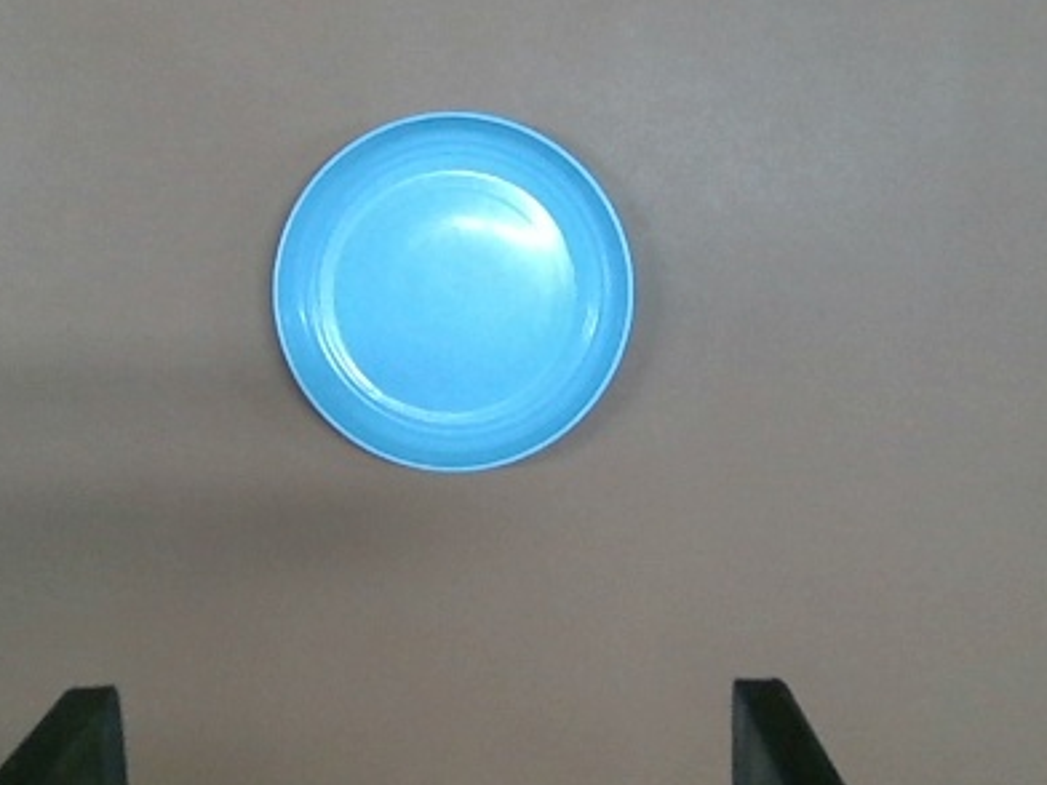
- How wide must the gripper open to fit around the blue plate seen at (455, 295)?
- Roughly 19.8 cm.
